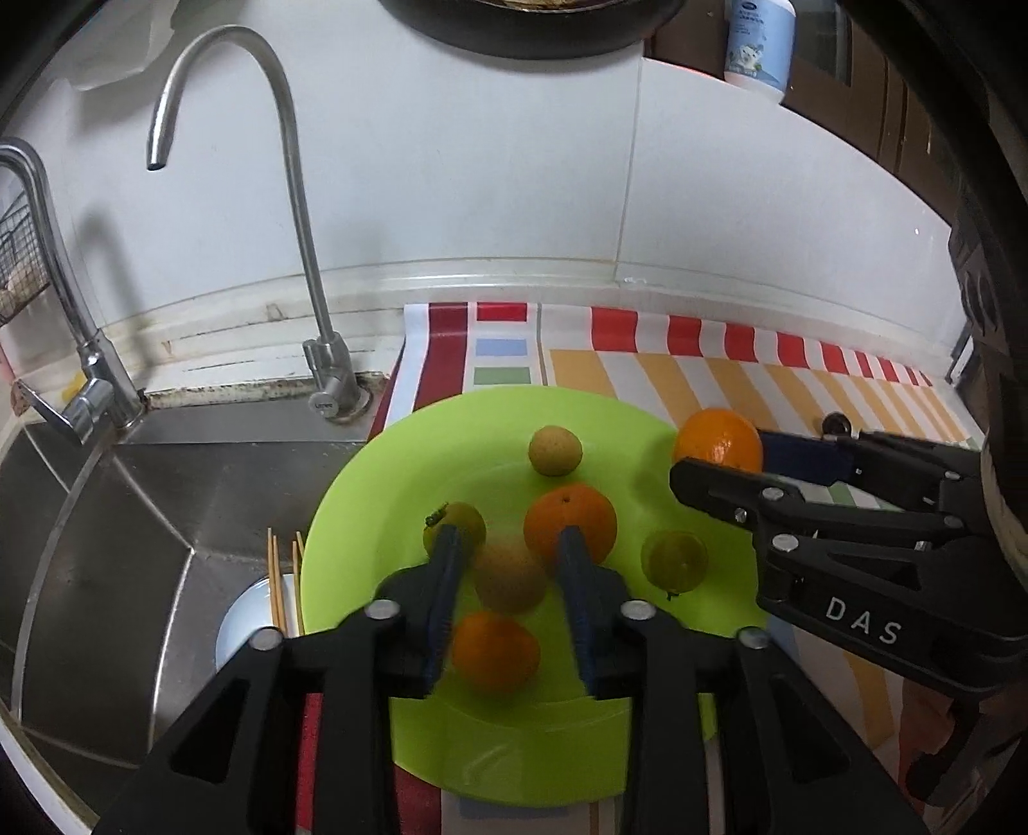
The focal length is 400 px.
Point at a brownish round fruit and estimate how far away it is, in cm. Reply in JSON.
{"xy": [509, 577], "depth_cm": 15.7}
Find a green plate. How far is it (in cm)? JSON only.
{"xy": [360, 514], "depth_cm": 18.2}
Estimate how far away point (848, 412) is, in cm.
27.9
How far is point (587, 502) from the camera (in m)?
0.17
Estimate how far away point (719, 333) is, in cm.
32.8
